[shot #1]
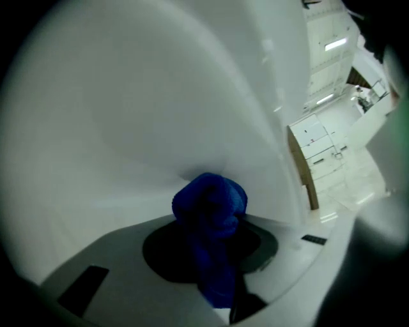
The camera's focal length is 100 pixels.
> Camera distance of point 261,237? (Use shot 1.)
4.4 centimeters
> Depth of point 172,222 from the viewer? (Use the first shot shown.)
6.8 centimeters
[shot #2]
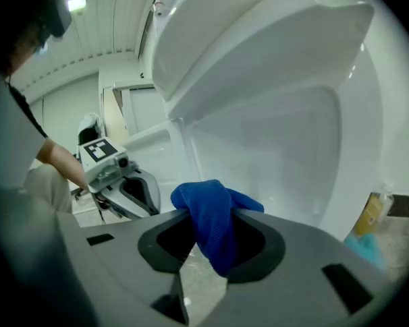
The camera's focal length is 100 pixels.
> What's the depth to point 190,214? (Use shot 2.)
8.8 centimeters
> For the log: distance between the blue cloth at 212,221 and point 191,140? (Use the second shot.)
18.7 centimeters
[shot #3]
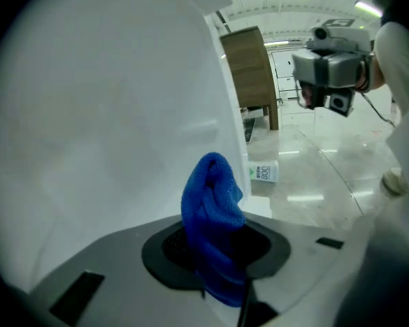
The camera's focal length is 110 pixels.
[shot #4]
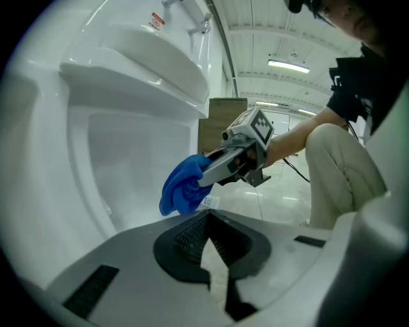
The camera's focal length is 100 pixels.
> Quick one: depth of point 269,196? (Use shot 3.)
23.5 centimeters
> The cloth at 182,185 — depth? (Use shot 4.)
14.5 centimeters
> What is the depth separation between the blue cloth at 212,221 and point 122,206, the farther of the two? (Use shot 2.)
3.7 centimeters
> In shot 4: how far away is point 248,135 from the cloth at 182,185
14.4 centimeters
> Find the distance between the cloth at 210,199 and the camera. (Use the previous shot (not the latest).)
8.0 centimeters
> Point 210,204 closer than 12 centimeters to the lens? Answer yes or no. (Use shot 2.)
yes
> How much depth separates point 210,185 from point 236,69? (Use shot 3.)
47.5 centimeters
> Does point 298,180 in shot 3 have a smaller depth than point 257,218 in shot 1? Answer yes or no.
no
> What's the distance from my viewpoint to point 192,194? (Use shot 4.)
15.1 centimeters
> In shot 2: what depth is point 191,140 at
23.3 centimeters
